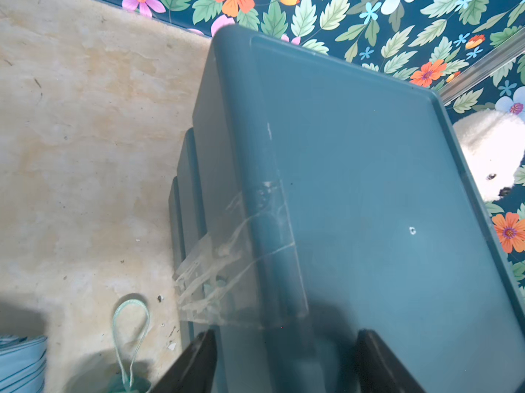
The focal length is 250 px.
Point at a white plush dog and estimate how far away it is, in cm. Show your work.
Location: (492, 133)
Edges: (483, 110), (513, 185)
Size in the image = √((513 − 483)² + (185 − 110)²) = 81 px
Real size ≈ 11.4 cm
Distance = focal length × real size / size in the image = 250 × 11.4 / 81 = 35.2 cm
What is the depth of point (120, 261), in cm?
24.7
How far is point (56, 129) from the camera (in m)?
0.256
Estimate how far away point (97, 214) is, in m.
0.250
